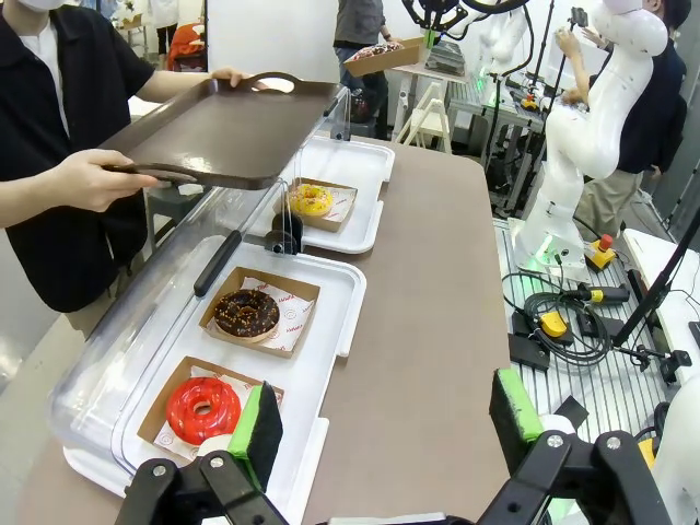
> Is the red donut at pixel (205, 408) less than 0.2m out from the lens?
No
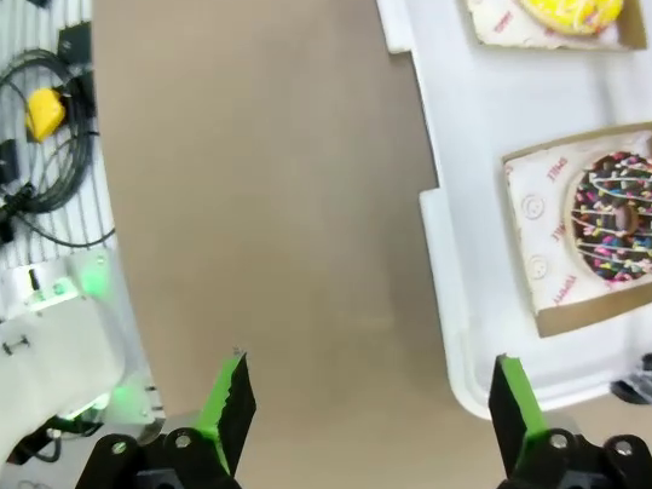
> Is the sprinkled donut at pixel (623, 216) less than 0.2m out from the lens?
No
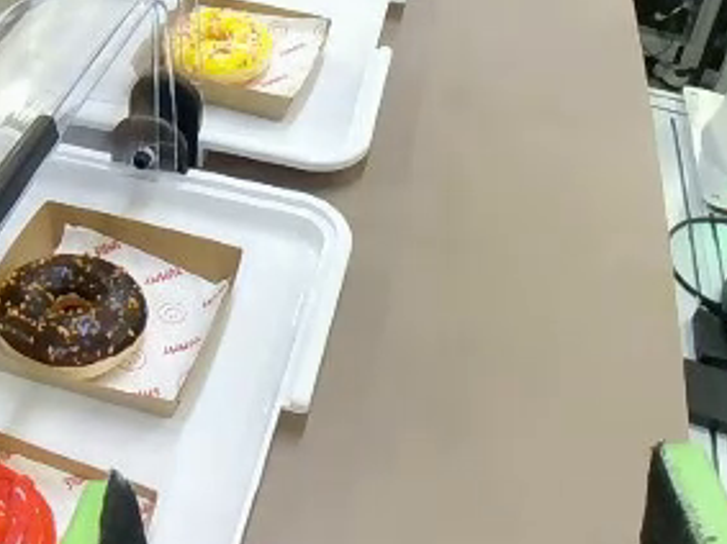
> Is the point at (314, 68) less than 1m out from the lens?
Yes
